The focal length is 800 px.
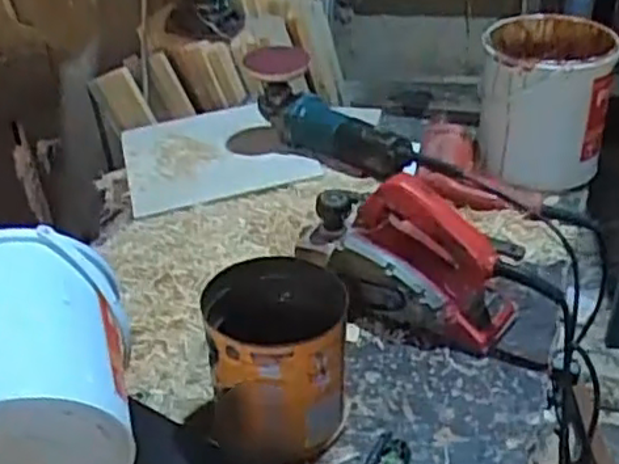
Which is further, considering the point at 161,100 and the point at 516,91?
the point at 161,100

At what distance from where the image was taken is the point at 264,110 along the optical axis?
129.8 centimetres

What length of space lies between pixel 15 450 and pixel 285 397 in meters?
0.22

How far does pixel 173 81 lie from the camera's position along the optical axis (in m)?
1.80

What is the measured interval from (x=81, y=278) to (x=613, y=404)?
1399 millimetres

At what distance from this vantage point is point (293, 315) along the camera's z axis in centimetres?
78.0

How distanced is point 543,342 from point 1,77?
3.500 ft

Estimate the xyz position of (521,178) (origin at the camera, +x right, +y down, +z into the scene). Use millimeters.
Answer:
(286, -72, 1077)

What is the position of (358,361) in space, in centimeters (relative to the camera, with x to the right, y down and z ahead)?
(5.2, 13.7, 85.4)

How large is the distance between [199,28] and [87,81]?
1.175 ft

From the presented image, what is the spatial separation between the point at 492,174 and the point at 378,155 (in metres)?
0.16

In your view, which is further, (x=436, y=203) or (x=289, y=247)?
(x=289, y=247)

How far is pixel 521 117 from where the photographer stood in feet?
3.33

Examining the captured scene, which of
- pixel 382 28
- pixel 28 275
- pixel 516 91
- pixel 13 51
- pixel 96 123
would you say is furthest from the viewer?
pixel 382 28

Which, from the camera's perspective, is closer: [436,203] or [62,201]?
[436,203]

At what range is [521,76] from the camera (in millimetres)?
999

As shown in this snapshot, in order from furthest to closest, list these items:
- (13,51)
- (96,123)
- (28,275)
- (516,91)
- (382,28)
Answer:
1. (382,28)
2. (96,123)
3. (13,51)
4. (516,91)
5. (28,275)

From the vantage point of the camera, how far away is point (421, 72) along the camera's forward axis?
2431 mm

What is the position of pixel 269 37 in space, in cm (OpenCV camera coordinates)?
(-10.0, -48.6, 201.1)

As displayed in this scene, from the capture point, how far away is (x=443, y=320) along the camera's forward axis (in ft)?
2.79

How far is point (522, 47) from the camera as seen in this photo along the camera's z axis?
109.1 centimetres

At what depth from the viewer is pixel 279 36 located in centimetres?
208.3

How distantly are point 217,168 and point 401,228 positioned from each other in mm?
441
